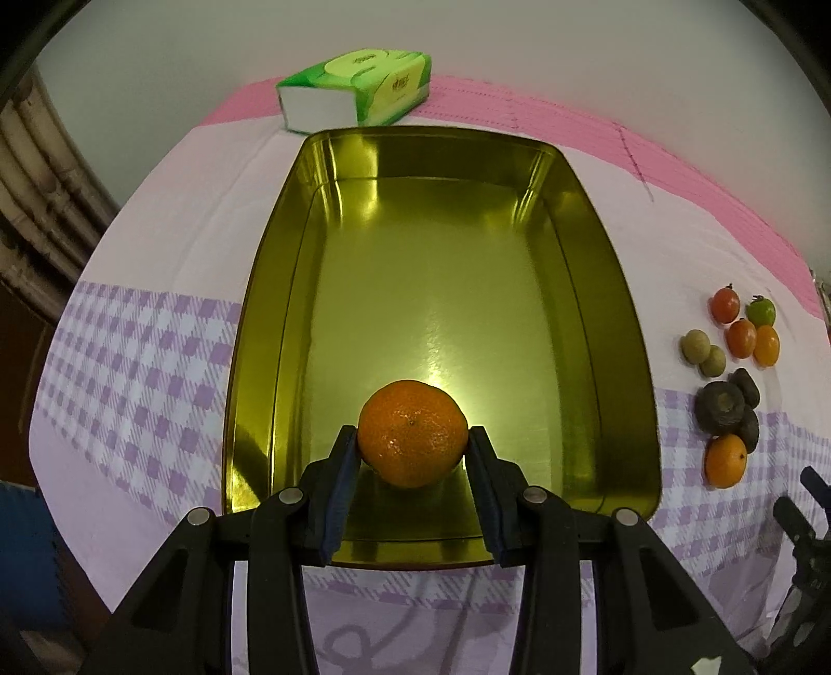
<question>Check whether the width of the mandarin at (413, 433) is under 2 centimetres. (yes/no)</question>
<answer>no</answer>
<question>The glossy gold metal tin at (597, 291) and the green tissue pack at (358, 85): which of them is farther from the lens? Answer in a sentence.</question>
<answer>Of the glossy gold metal tin at (597, 291) and the green tissue pack at (358, 85), the one sitting further away is the green tissue pack.</answer>
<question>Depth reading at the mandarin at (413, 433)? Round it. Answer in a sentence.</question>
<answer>The distance from the camera to the mandarin at (413, 433) is 10 centimetres.</answer>
